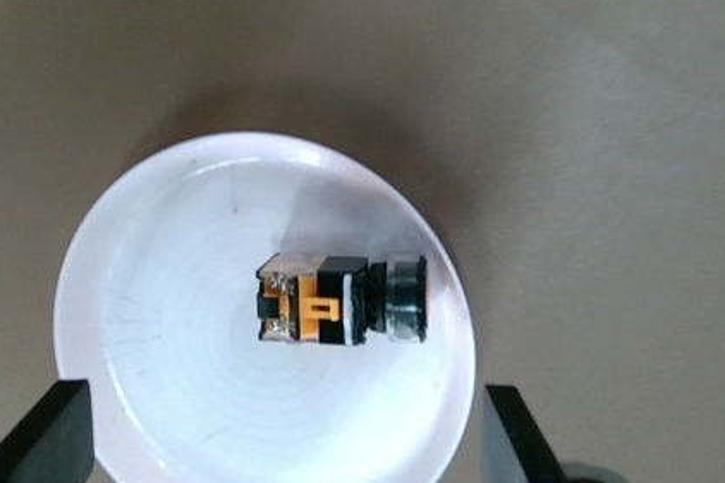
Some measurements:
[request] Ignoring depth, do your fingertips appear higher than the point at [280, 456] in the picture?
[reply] yes
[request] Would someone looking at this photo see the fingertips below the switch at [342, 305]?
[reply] yes
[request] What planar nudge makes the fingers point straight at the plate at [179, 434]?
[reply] left: 6.2 cm and down: 8.7 cm
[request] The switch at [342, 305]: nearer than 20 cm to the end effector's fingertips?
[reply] yes
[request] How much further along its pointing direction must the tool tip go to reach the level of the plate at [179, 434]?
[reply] 14.0 cm
